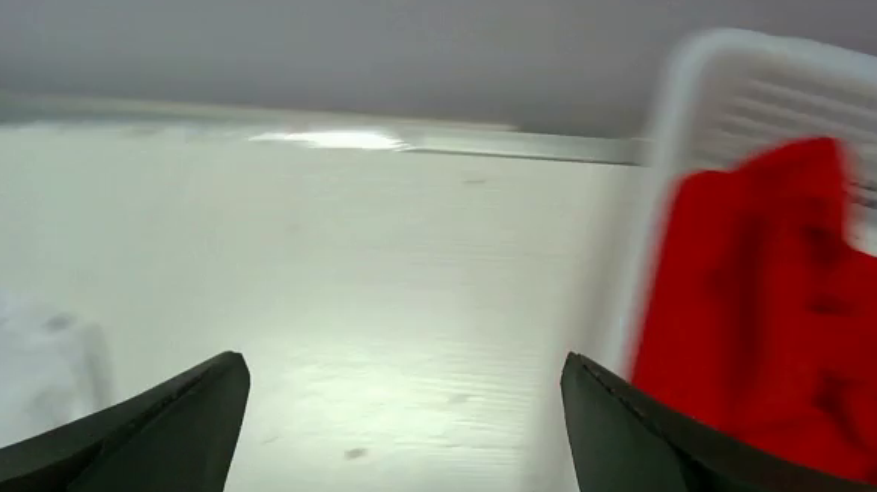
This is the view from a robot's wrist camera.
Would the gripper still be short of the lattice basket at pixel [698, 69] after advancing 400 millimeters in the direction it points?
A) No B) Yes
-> A) No
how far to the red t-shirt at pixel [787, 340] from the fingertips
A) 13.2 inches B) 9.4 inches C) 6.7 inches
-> B) 9.4 inches
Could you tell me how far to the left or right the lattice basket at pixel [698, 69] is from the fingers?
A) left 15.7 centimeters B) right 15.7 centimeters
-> B) right 15.7 centimeters
